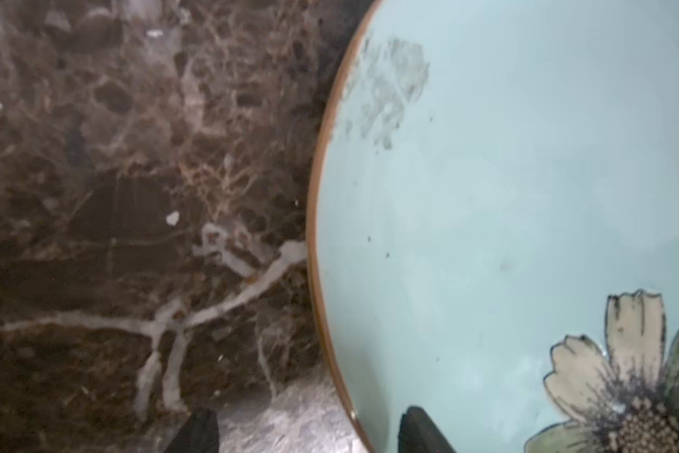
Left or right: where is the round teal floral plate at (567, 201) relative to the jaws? I'd say right.
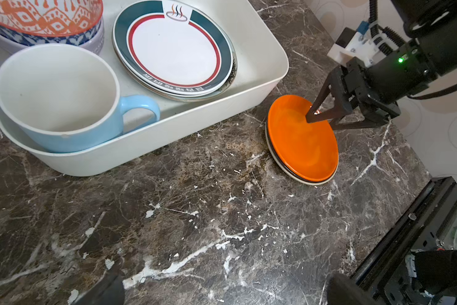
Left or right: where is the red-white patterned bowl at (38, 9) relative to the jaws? I'd say left.
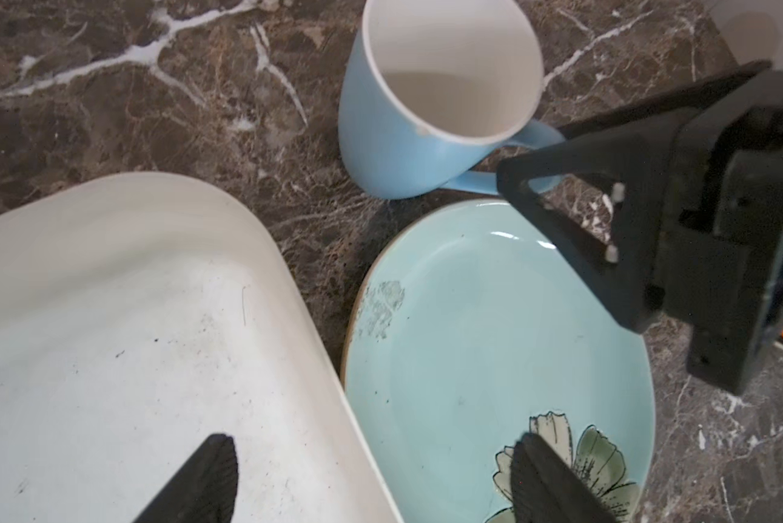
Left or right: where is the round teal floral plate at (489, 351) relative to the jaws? I'd say right.
